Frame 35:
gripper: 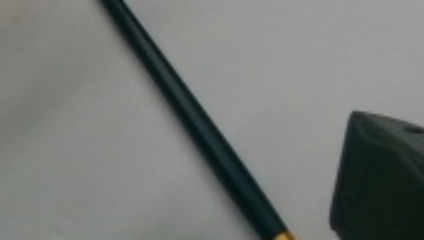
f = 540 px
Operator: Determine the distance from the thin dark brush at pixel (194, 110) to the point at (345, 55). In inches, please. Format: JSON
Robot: {"result_in": 2.0}
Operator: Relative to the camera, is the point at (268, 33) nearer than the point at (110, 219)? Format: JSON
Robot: {"result": false}
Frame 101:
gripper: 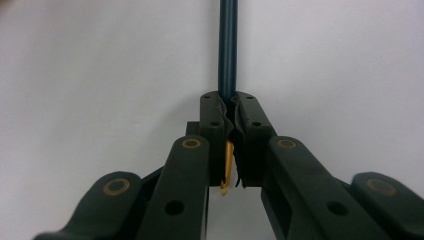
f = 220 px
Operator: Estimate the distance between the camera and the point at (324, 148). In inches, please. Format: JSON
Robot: {"result_in": 4.6}
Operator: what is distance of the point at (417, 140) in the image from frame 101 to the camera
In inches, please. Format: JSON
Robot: {"result_in": 4.6}
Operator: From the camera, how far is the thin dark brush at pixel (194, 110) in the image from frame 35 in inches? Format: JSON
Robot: {"result_in": 6.4}
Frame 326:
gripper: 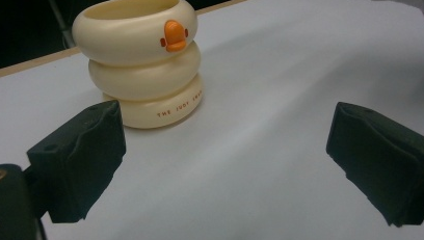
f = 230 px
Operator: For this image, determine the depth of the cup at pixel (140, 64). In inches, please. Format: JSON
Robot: {"result_in": 6.8}
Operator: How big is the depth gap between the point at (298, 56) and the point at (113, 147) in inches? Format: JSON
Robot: {"result_in": 9.8}
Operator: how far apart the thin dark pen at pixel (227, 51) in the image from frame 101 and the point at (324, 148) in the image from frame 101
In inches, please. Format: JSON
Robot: {"result_in": 3.0}
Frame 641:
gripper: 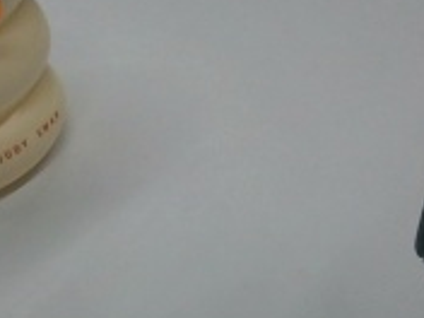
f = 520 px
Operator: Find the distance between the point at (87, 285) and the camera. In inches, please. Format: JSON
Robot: {"result_in": 6.9}
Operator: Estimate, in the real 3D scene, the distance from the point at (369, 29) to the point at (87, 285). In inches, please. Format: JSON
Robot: {"result_in": 9.2}
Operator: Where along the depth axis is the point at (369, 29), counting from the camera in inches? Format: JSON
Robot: {"result_in": 12.8}
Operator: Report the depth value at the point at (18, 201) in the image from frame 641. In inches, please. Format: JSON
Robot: {"result_in": 8.2}
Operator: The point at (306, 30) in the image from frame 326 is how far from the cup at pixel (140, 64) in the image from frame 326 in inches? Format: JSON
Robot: {"result_in": 14.4}
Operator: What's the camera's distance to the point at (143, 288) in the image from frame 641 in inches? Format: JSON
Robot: {"result_in": 6.9}
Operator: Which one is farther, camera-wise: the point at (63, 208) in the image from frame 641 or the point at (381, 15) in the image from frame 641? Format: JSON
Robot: {"result": "point at (381, 15) in the image from frame 641"}
